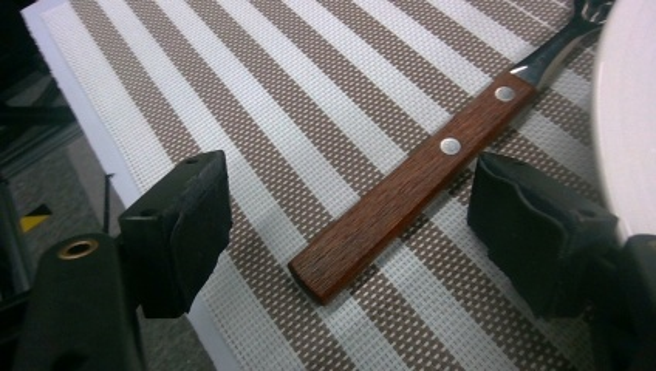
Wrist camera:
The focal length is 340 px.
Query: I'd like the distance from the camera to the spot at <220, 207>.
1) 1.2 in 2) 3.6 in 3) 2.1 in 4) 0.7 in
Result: 2)
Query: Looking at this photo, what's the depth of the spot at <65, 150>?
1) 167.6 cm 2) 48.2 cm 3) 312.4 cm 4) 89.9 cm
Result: 4)
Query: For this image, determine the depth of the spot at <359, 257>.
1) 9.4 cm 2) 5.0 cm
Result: 1)
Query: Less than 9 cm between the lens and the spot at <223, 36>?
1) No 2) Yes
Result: 1)
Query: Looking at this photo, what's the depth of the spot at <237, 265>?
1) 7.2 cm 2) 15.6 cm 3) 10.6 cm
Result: 3)
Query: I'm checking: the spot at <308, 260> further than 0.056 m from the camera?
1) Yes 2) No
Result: 1)
